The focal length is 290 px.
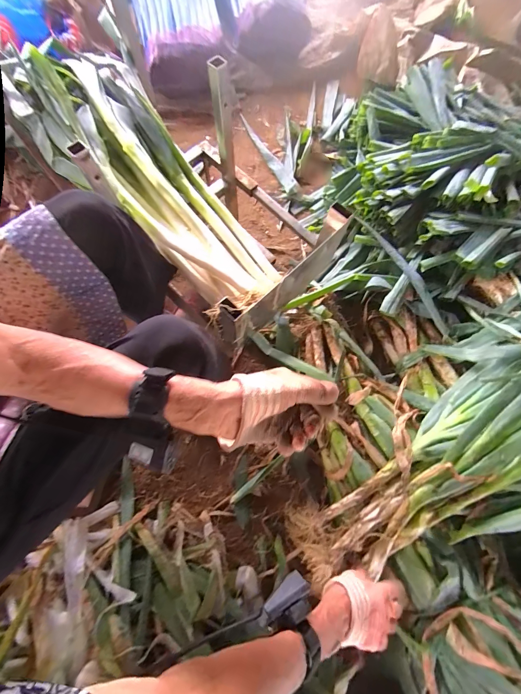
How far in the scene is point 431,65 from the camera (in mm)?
901

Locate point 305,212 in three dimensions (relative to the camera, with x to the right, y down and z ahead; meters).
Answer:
(0.141, -0.423, 0.926)

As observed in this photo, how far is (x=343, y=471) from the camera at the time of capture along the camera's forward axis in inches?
24.57

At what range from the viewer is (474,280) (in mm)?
736

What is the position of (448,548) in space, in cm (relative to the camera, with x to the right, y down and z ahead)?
(33.5, 36.1, 52.4)

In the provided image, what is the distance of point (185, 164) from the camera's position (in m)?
0.68

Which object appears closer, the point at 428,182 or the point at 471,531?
the point at 471,531

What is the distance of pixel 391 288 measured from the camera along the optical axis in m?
0.72

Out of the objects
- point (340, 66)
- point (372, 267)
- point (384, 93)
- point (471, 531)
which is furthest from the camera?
point (340, 66)

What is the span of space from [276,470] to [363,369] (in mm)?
317

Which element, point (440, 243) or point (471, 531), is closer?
point (471, 531)

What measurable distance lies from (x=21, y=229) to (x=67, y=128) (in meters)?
0.38

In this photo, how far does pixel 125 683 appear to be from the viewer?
0.22 metres

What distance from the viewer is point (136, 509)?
0.67 meters

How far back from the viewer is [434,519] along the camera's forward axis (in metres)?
0.53

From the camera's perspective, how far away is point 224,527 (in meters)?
0.66

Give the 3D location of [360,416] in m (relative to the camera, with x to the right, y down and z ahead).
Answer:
(0.225, 0.158, 0.662)

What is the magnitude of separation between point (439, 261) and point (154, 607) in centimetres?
97.0

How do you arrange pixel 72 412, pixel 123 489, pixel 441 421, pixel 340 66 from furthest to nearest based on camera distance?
pixel 340 66 → pixel 123 489 → pixel 441 421 → pixel 72 412

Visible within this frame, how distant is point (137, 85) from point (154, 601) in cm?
112.4

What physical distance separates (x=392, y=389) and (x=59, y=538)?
800mm

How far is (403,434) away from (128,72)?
3.344 feet

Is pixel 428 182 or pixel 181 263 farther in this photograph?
pixel 428 182
